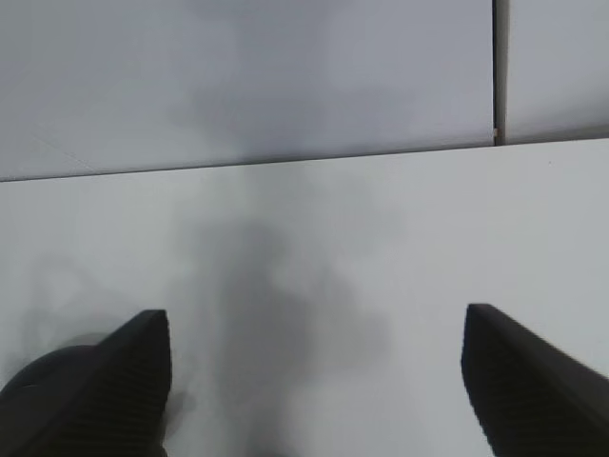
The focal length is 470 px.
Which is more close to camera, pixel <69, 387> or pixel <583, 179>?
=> pixel <69, 387>
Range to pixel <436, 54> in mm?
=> 406 mm
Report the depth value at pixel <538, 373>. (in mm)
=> 85 mm
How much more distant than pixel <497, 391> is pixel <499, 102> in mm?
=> 356 mm
